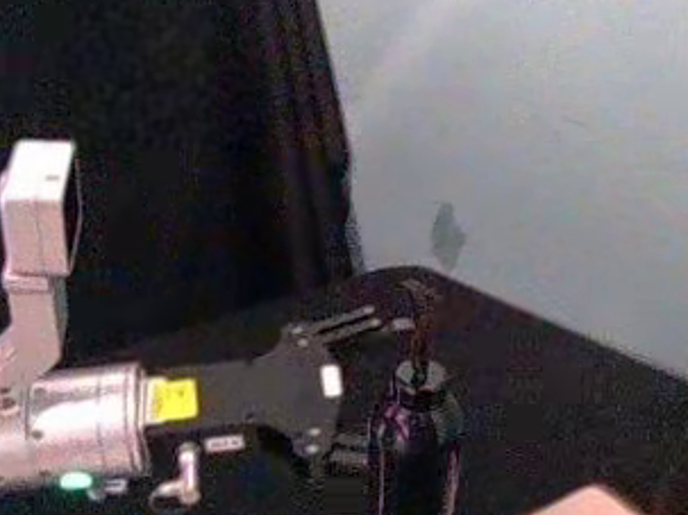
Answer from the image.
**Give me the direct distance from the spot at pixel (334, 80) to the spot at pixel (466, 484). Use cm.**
Around 58.9 centimeters.

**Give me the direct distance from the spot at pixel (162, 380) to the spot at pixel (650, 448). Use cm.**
Around 33.0 centimeters.

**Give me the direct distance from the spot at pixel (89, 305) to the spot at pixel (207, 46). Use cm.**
Around 32.1 centimeters.

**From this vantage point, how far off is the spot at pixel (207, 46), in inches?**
Around 40.1 inches.

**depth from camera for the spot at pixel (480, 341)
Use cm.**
Around 77.8 centimeters.

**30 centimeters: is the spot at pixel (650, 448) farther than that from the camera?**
Yes.

